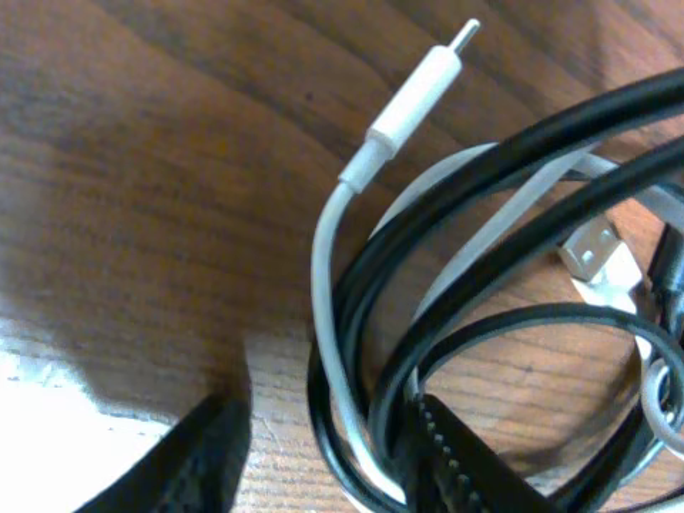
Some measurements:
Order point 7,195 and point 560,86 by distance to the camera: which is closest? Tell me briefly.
Point 7,195 is closest.
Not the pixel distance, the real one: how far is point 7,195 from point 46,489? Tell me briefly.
Close to 2.3 in.
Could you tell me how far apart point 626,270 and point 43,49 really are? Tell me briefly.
Around 4.8 in.
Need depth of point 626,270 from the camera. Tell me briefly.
Roughly 4.3 in from the viewpoint.
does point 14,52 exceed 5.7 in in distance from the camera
No
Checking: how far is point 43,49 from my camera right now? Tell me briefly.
About 2.5 in from the camera.
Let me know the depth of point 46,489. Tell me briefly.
Maybe 3.4 in.
